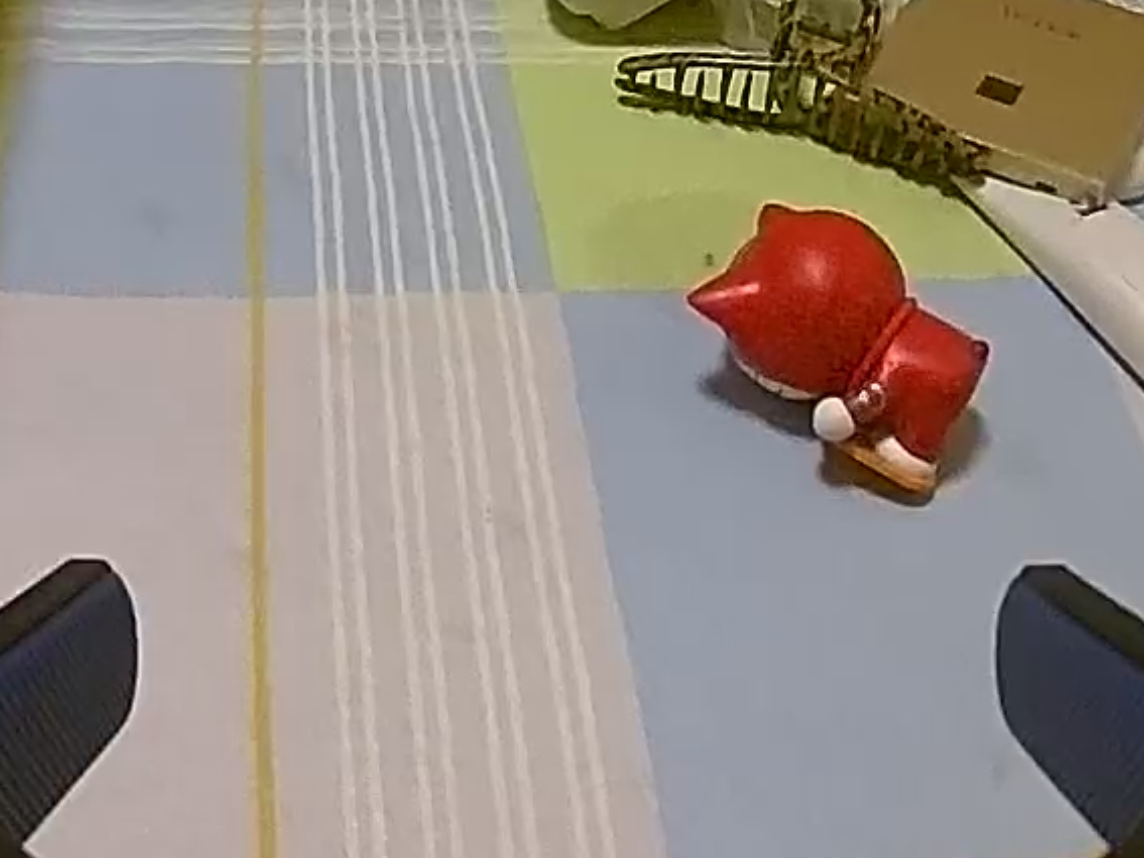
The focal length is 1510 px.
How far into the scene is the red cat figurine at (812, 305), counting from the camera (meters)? about 0.342 metres
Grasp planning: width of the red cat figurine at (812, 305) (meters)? about 0.037 metres
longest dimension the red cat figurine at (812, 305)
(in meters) about 0.065 metres
